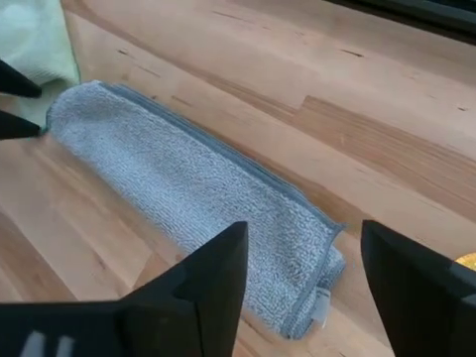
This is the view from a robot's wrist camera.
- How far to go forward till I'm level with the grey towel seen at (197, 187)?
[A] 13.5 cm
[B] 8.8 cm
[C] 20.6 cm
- A
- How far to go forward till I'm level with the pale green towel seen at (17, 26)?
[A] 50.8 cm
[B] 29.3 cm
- B
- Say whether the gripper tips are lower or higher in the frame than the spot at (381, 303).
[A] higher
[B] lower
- A
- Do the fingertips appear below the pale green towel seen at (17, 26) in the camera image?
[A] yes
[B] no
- A
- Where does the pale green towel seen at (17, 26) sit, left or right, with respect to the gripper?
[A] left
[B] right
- A
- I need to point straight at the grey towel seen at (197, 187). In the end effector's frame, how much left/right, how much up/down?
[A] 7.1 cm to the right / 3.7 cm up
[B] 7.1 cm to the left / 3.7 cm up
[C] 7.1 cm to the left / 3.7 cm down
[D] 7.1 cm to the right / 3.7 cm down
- C
